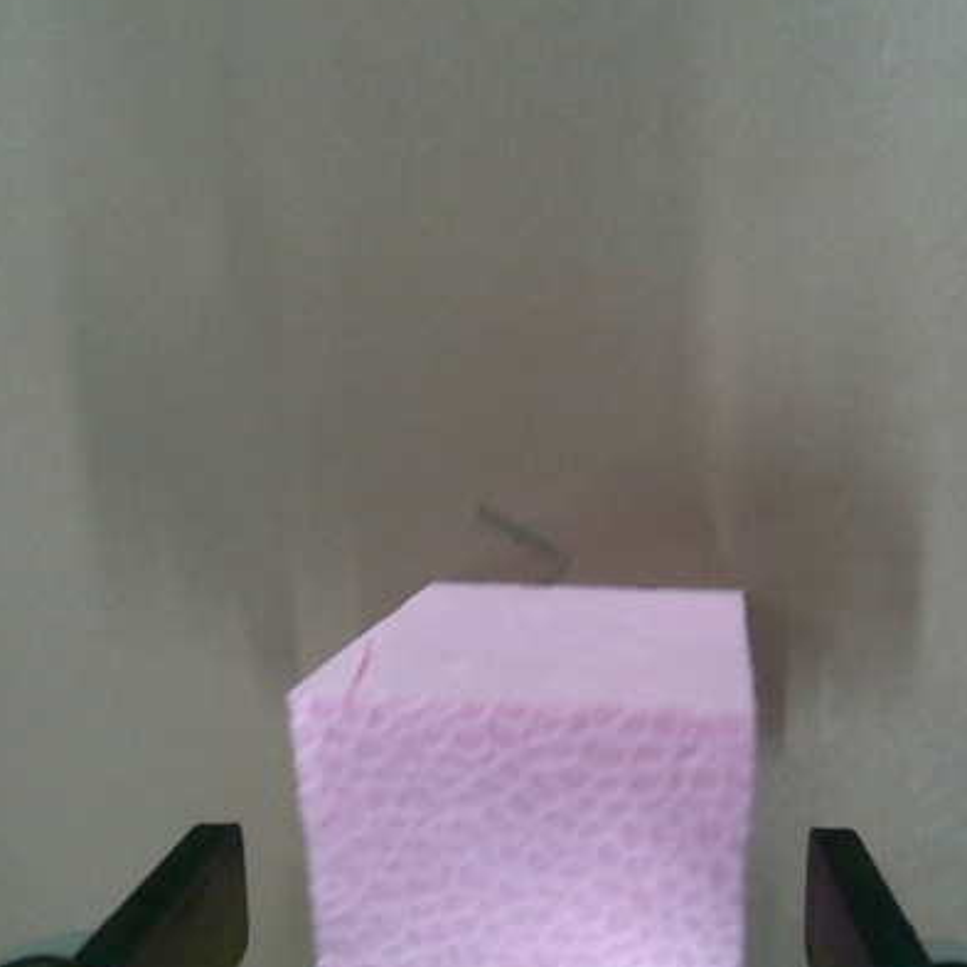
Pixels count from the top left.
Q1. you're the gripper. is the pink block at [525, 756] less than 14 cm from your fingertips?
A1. yes

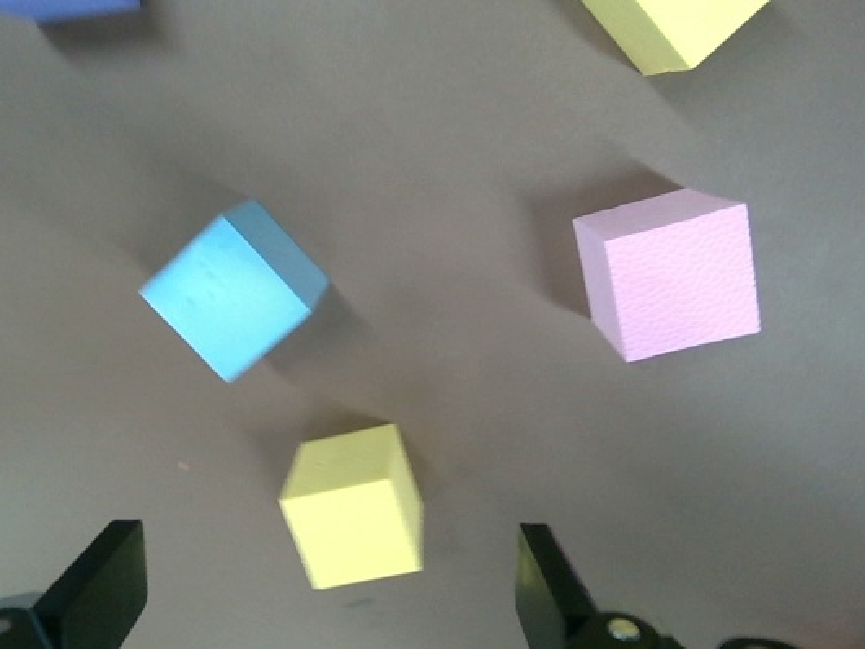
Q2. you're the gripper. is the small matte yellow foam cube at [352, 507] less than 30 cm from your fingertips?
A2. yes

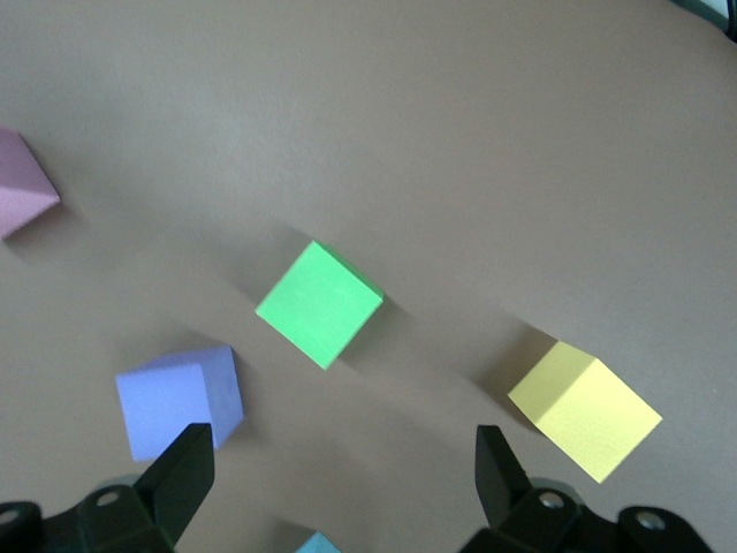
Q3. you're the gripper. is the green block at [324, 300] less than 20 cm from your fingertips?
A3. yes

